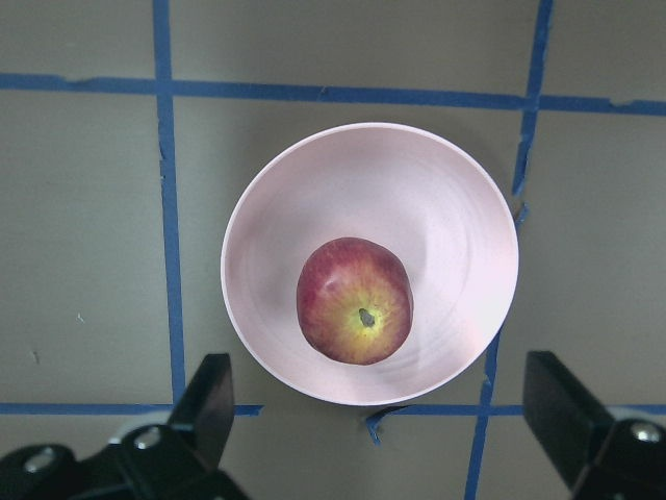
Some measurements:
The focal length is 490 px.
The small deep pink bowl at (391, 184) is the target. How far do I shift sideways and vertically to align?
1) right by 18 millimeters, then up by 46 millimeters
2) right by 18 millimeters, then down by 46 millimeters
1
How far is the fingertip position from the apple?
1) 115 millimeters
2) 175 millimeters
1
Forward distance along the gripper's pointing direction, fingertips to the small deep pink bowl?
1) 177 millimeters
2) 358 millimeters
1
